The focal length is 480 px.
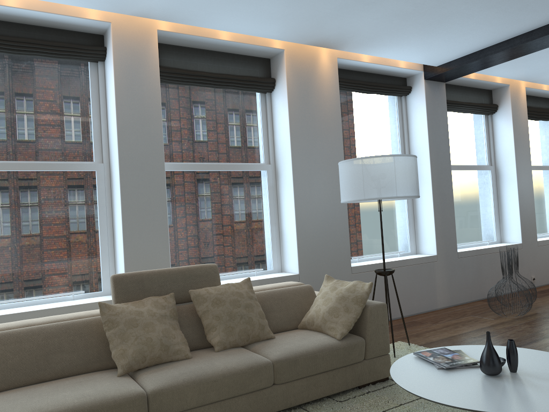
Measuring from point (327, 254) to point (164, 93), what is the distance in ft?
7.68

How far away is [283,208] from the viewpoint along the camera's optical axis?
16.7ft

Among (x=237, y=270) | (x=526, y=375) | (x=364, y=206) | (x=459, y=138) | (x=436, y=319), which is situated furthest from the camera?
(x=459, y=138)

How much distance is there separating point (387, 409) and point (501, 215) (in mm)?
5124

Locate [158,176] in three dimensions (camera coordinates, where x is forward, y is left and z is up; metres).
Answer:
(4.16, 1.01, 0.26)

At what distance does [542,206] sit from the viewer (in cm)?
783

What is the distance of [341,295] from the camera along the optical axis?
3.52 metres

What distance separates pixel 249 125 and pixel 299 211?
108cm

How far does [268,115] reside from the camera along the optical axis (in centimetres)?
517

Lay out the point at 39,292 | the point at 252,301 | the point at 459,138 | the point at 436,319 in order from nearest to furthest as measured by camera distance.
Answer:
the point at 252,301 → the point at 39,292 → the point at 436,319 → the point at 459,138

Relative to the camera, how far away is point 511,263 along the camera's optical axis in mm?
5337

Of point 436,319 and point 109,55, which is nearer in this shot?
point 109,55

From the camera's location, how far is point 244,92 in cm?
508

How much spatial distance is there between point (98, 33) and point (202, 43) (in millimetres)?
953

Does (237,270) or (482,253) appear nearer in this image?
(237,270)

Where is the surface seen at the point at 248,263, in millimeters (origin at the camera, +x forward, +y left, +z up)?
(4949, 271, -594)

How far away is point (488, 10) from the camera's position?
427 cm

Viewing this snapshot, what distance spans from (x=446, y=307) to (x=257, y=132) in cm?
327

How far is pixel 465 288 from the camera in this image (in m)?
6.20

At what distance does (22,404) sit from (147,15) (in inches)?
118

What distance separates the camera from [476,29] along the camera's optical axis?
4710 mm

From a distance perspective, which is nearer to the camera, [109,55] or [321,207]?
[109,55]

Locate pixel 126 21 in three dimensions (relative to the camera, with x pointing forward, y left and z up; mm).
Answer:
(4092, 1276, 1585)
